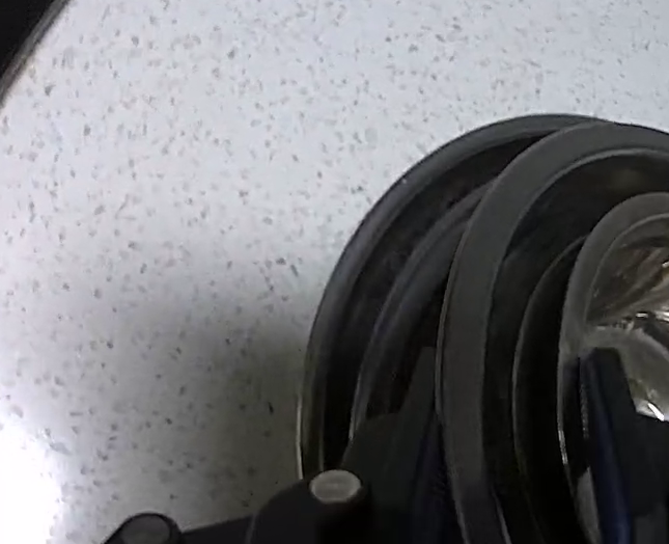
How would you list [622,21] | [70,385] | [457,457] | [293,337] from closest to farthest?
[457,457], [70,385], [293,337], [622,21]

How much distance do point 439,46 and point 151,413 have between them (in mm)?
152

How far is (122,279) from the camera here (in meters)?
0.16

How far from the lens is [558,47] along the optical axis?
0.23 m

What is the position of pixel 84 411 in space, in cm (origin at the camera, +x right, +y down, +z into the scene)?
(-6.3, 3.5, 14.7)

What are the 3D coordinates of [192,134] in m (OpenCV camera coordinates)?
(-0.042, -0.037, 0.176)

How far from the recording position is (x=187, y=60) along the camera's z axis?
181 millimetres

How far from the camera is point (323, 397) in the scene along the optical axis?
0.15 metres

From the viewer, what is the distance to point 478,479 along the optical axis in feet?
0.31

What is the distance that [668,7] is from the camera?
267mm

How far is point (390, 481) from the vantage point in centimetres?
8.7

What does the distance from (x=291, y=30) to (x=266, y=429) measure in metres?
0.12

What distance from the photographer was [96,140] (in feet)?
0.55

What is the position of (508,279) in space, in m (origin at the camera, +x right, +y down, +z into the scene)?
(0.033, 0.002, 0.117)

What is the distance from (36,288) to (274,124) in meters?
0.08

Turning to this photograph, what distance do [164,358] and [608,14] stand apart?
0.23m

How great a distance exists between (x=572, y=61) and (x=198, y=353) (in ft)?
0.59

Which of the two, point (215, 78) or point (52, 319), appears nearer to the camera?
point (52, 319)

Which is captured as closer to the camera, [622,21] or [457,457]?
[457,457]

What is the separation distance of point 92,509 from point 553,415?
11.0 centimetres

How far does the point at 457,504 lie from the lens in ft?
0.30

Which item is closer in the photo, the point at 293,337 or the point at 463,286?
the point at 463,286

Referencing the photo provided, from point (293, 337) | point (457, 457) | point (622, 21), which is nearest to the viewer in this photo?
point (457, 457)
